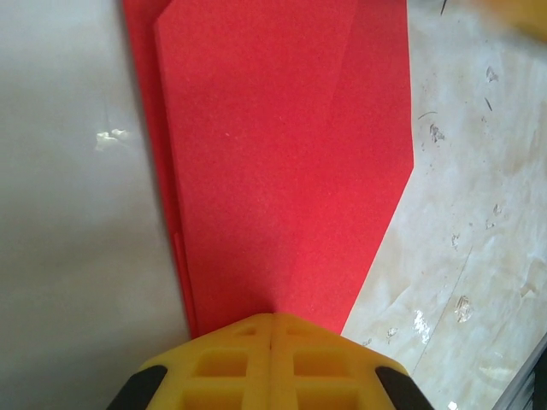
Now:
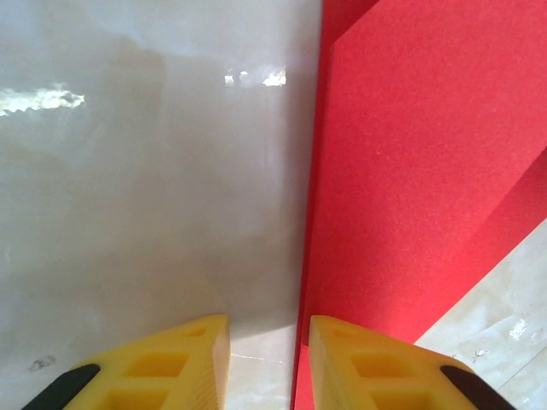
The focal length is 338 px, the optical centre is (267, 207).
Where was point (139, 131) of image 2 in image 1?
out of view
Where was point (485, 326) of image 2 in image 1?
[390, 302]
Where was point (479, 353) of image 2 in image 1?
[391, 332]
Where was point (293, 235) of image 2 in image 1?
[160, 217]
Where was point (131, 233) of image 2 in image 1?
out of view
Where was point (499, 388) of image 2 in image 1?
[416, 367]
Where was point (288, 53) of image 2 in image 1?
out of view
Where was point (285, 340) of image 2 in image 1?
hidden
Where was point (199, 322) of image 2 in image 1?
moved
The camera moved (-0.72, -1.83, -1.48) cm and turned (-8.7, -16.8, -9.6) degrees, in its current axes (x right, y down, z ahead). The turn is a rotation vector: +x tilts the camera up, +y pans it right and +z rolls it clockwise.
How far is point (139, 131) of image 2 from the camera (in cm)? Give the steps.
Same point in image 1: out of view, so can't triangulate
Estimated depth: about 6.9 cm
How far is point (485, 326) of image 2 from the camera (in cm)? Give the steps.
Same point in image 1: (390, 302)
Lens distortion: small
With the camera's turn undone = (390, 302) rotated by (8.7, 16.8, 9.6) degrees = (495, 289)
Shift in y = 289 - 326 = -37 px
Pixels from centre = 289 - 207 = 82 px
Depth = (focal length * move down - pixels from centre * move ahead) / shift = (338 * (-1.83) - 82 * (-1.48)) / (-37) = (-618.54 - (-121.36)) / (-37) = -497.18 / (-37) = 13.4 cm
